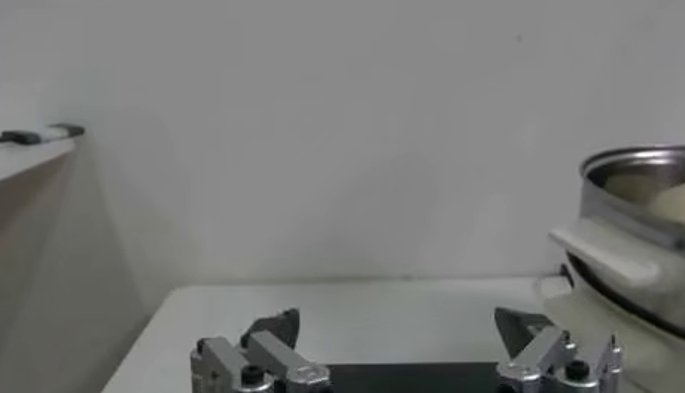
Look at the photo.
<question>farther from camera: the spot at pixel (666, 252) than the spot at pixel (434, 323)?</question>
<answer>no</answer>
<question>Now find how far the spot at pixel (411, 113) is from the spot at pixel (538, 240). (Unit: cm)</question>
<answer>Estimated: 25.3 centimetres.</answer>
<question>Depth estimate for the spot at pixel (33, 158), please. (Unit: cm)</question>
<answer>The spot at pixel (33, 158) sits about 55.9 centimetres away.</answer>
